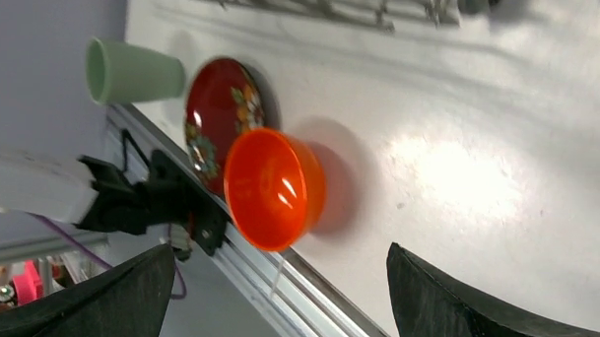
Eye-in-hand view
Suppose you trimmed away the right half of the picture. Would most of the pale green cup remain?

yes

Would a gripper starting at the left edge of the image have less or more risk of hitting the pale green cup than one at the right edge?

more

